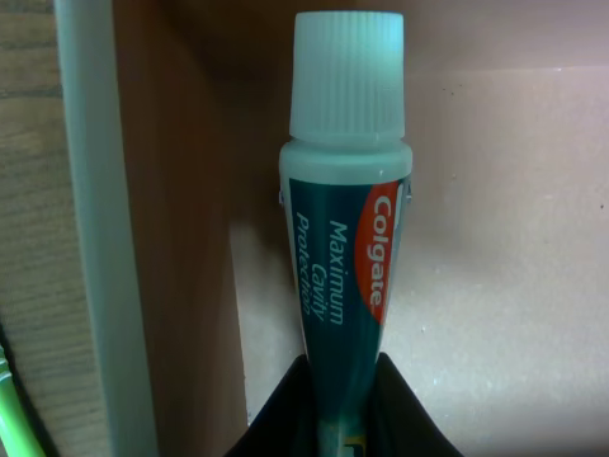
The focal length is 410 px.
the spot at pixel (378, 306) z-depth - 6.8 centimetres
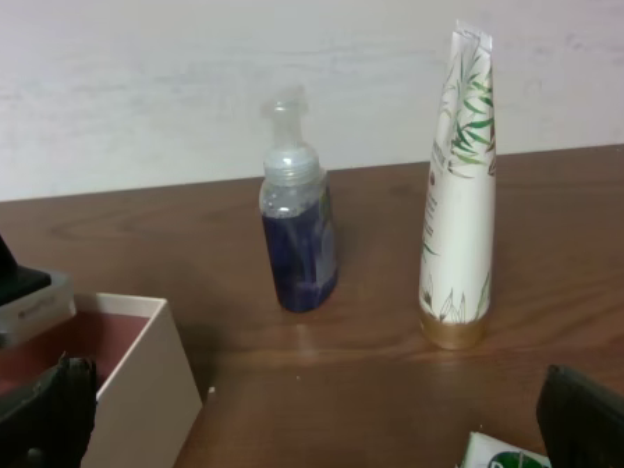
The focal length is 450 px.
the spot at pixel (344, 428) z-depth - 27.7 centimetres
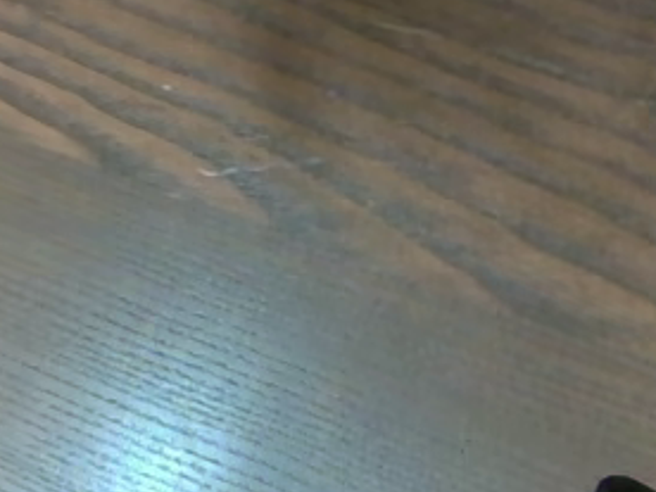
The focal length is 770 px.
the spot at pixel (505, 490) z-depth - 25.0 centimetres
